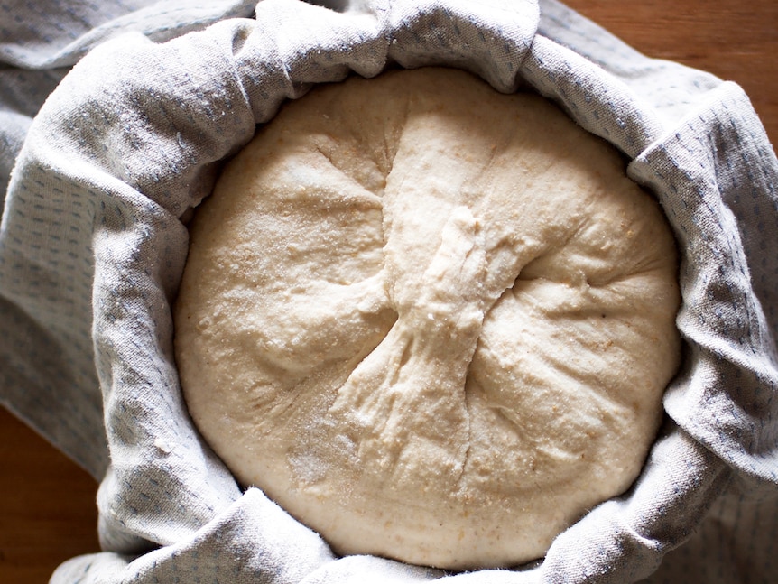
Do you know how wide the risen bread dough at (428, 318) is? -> approximately 21.5 centimeters
